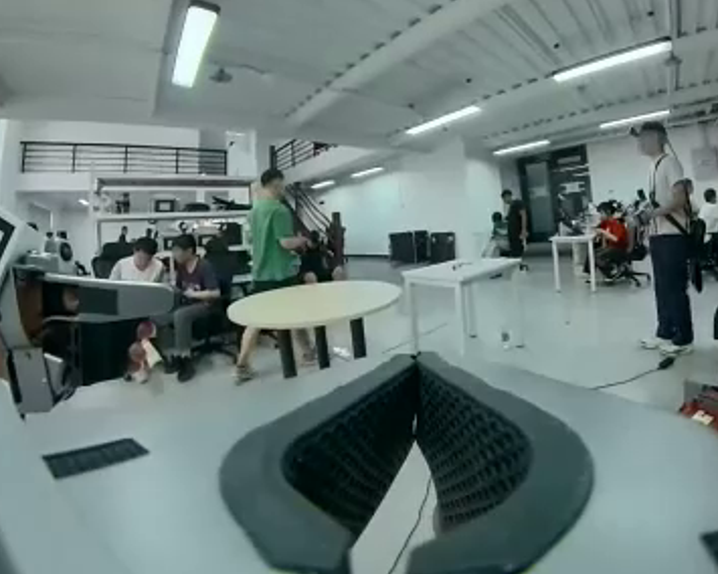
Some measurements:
How far into the scene is the surface at (460, 75), counting from the camera?
[a] 4.39 m
[b] 2.97 m
[b] 2.97 m
In this photo, does the surface at (429, 91) lie less than 2 m from the point the shot was taken from?
[a] Yes
[b] No
[b] No
Need depth of the surface at (154, 118) from the camera.
[a] 0.92 m
[b] 3.32 m
[c] 1.75 m
[d] 0.48 m
[b] 3.32 m
Does the camera see the surface at (148, 265) from a shorter distance than the surface at (302, 96)?
[a] Yes
[b] No
[a] Yes
Looking at this photo, what's the depth of the surface at (342, 27)?
[a] 2.09 m
[b] 1.04 m
[a] 2.09 m
